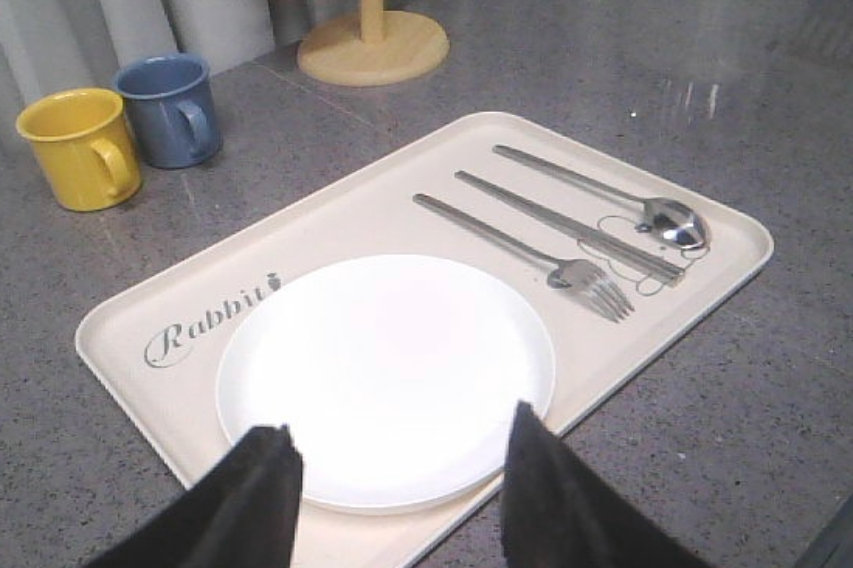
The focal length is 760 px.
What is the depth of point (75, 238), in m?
0.56
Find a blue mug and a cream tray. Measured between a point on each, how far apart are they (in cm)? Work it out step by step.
Blue mug: pixel (169, 109), depth ~ 57.9 cm
Cream tray: pixel (352, 225), depth ~ 54.1 cm
Difference in the image plane ~ 16.8 cm
Depth difference = 57.9 - 54.1 = 3.8 cm
Total distance = sqrt(difference in the image plane**2 + depth difference**2) = sqrt(16.8**2 + 3.8**2) = 17.2 cm
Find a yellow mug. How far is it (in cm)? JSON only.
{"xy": [79, 148], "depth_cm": 54.1}
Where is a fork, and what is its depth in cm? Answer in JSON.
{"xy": [577, 273], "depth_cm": 48.3}
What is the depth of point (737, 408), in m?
0.40
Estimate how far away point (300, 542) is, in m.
0.36
